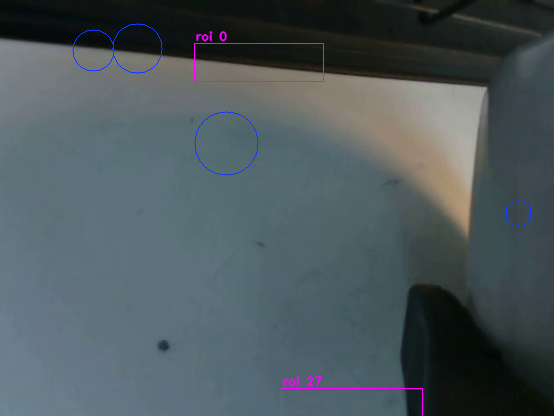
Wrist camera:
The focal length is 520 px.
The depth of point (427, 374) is 2.9 in.
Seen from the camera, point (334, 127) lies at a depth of 7.1 in.
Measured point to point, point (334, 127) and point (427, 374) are 4.6 in apart.
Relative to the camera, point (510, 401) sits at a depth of 2.6 in.
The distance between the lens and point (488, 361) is 3.2 in.
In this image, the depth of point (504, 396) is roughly 2.7 in.
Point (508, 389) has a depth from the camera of 2.8 in.
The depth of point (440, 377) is 2.9 in.
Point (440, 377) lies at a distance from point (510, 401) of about 0.4 in.
